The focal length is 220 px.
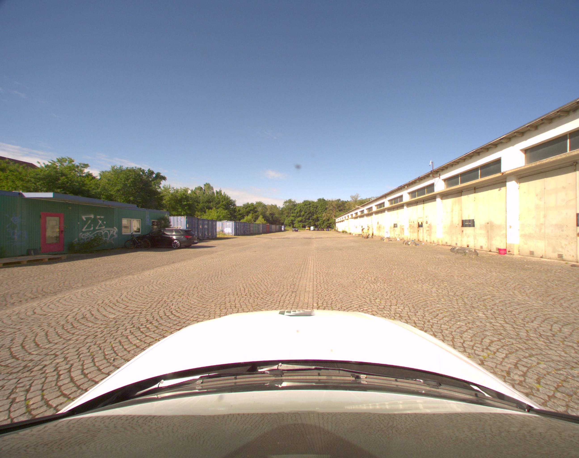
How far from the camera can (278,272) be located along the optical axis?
24.2 ft

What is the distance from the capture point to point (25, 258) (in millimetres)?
8756

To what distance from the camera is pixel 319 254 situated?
12328 millimetres

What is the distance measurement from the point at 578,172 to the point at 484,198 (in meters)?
4.38

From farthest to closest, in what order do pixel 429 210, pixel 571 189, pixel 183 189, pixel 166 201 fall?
pixel 183 189 > pixel 166 201 > pixel 429 210 > pixel 571 189

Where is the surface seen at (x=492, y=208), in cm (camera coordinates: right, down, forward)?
(1058, -99, 1151)

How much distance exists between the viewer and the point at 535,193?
9.26m

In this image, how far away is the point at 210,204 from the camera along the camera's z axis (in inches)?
2738

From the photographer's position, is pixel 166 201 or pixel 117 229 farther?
pixel 166 201

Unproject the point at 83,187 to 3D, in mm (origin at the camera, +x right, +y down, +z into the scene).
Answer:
(-30387, -5793, 31405)

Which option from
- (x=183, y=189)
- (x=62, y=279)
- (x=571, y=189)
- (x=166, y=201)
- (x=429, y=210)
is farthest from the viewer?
(x=183, y=189)

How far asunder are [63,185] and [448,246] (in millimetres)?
42503

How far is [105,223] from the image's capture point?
46.6 feet

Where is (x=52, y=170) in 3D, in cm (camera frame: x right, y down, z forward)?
(-3115, -724, 2799)

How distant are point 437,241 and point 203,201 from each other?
226 ft

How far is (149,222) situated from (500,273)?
21.9 metres

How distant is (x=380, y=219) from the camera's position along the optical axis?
3109 centimetres

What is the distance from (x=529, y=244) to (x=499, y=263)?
309 centimetres

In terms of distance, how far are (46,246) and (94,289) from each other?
9352mm

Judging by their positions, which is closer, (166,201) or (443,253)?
(443,253)

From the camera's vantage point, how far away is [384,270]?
23.9 feet

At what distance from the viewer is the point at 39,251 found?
35.0 ft

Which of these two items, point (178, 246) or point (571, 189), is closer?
point (571, 189)
